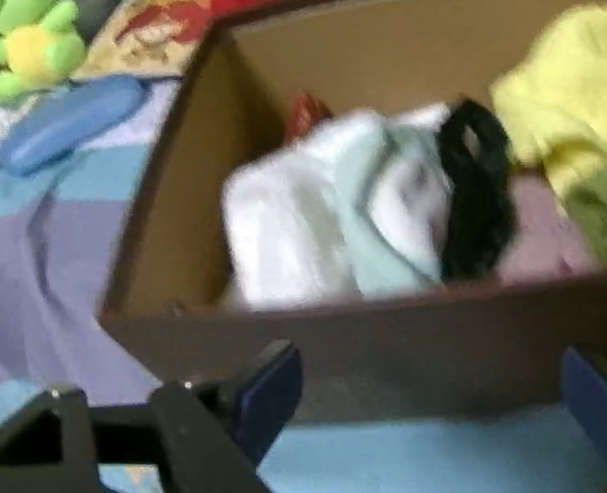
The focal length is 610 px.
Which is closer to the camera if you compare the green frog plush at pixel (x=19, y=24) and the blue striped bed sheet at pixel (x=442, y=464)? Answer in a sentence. Looking at the green frog plush at pixel (x=19, y=24) and the blue striped bed sheet at pixel (x=442, y=464), the camera sits closer to the blue striped bed sheet.
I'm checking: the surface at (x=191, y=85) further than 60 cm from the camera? no
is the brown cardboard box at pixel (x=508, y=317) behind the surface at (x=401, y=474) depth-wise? no
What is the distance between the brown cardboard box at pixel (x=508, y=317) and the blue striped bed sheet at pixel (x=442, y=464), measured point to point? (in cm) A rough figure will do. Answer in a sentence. The estimated distance from the blue striped bed sheet at pixel (x=442, y=464) to the brown cardboard box at pixel (x=508, y=317) is 10 cm.
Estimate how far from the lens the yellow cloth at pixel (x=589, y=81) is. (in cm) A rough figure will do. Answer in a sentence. Measured from the camera, the yellow cloth at pixel (x=589, y=81) is 28 cm away.
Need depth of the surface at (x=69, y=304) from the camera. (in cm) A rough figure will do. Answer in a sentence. The depth at the surface at (x=69, y=304) is 42 cm.
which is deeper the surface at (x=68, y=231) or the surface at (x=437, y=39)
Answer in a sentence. Of the surface at (x=68, y=231) and the surface at (x=437, y=39), the one sitting further away is the surface at (x=68, y=231).
